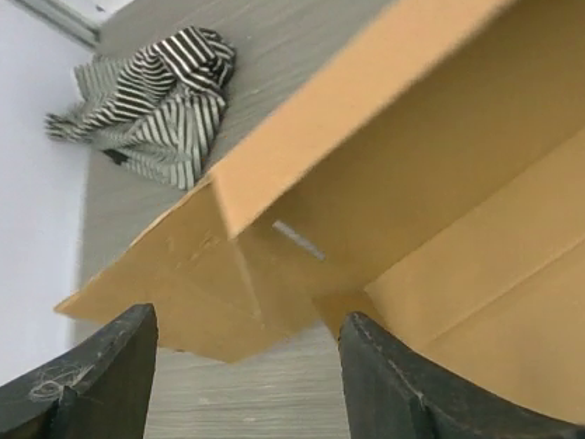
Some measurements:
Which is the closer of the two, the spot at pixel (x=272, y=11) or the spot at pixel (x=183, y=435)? the spot at pixel (x=183, y=435)
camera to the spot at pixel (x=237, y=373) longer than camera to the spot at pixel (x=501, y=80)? yep
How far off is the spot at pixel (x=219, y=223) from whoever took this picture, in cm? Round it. 30 cm
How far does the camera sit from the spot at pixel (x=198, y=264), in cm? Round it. 33 cm
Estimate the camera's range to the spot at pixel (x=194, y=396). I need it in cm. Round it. 50 cm
